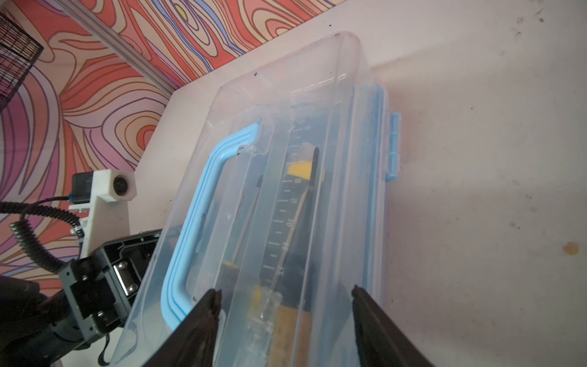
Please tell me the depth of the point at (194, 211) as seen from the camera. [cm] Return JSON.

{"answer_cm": 17.6}

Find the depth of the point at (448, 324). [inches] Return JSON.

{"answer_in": 5.7}

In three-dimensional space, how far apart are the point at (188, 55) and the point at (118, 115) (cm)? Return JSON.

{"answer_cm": 28.2}

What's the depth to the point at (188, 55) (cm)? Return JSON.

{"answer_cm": 62.0}

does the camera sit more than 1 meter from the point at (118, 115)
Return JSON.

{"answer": false}

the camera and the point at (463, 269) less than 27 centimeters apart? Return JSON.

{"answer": true}

